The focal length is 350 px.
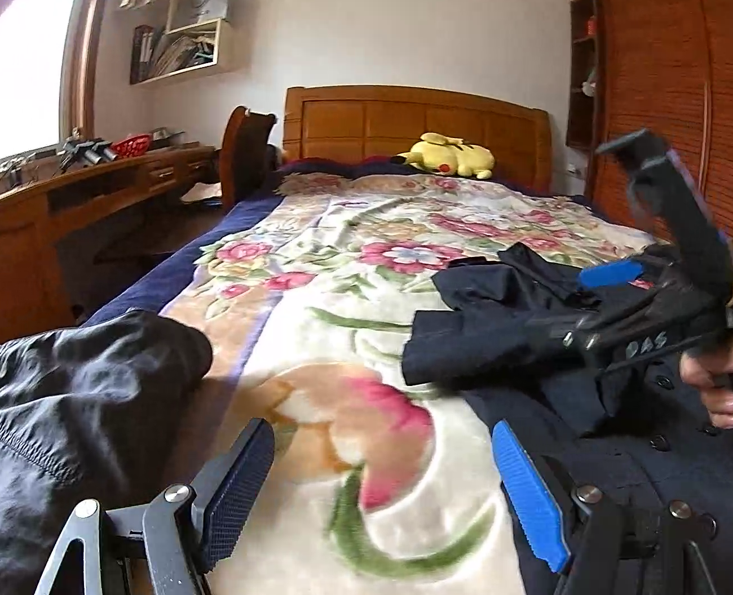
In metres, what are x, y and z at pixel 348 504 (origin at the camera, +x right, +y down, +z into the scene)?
(-0.012, 0.123, 0.183)

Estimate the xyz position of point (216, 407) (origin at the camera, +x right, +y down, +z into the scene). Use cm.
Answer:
(-12.3, 8.6, 25.5)

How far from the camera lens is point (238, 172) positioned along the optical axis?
1050mm

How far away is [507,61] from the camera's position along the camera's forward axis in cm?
146.0

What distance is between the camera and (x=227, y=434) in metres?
0.230

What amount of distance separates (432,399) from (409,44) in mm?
1842

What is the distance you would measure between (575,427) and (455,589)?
150mm

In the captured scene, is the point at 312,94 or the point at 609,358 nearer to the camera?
the point at 609,358

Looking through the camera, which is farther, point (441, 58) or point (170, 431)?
point (441, 58)

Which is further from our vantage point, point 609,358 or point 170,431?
point 170,431

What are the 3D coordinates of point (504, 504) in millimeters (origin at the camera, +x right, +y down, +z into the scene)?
(87, 129, 179)

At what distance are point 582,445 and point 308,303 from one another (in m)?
0.336

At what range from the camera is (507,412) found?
231mm

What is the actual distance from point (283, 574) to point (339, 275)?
16.30 inches

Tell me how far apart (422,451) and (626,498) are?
0.151 m

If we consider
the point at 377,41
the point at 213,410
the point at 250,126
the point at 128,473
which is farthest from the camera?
the point at 377,41

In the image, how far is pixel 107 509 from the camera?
4.62 inches

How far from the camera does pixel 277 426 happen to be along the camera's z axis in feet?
0.787

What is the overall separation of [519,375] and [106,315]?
501mm

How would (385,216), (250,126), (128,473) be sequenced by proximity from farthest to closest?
(250,126) > (385,216) > (128,473)

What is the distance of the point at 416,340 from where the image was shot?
0.284 m

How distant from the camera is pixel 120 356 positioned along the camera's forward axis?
0.189 metres

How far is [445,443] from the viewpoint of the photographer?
0.754 feet
